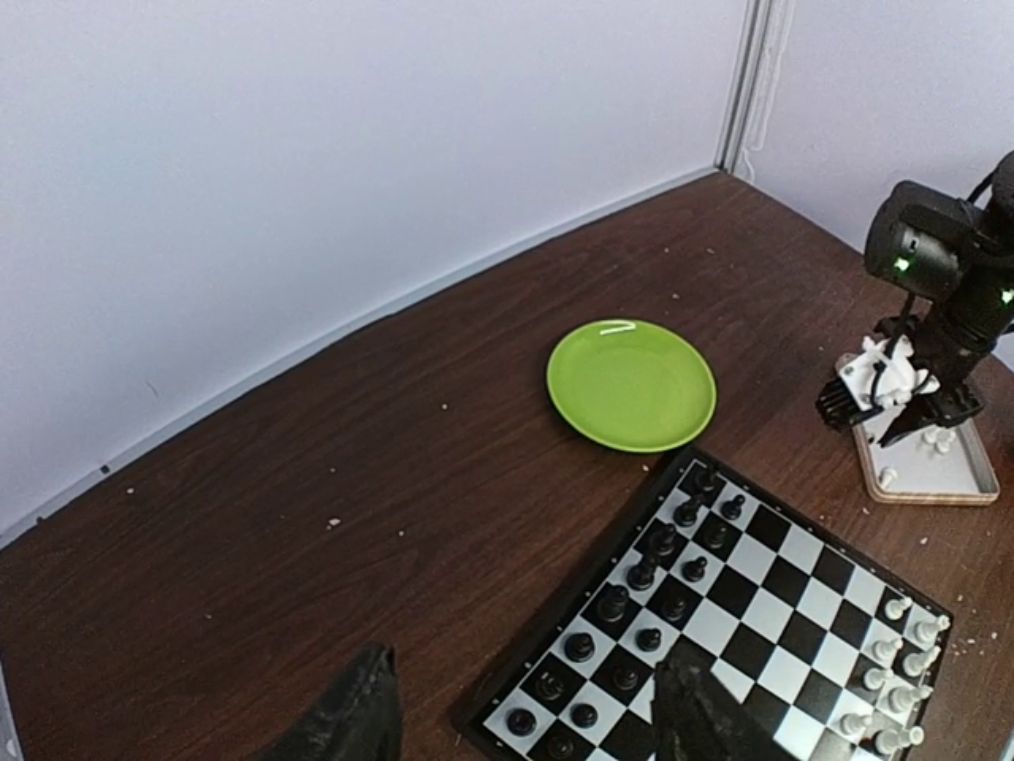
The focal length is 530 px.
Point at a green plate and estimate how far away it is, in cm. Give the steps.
Position in the image: (628, 381)
Endpoints: (548, 386), (715, 386)
Span in the image = 715 - 548 = 167 px
True span ~ 15.1 cm
Depth = focal length * true span / span in the image = 530 * 15.1 / 167 = 47.9 cm
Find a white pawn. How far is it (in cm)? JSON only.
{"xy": [895, 609], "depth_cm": 31.6}
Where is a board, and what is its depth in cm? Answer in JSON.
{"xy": [783, 614], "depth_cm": 32.8}
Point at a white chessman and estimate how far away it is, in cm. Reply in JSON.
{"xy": [903, 698], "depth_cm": 27.1}
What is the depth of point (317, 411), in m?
0.458
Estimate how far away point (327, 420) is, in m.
0.450
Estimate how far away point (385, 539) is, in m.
0.383
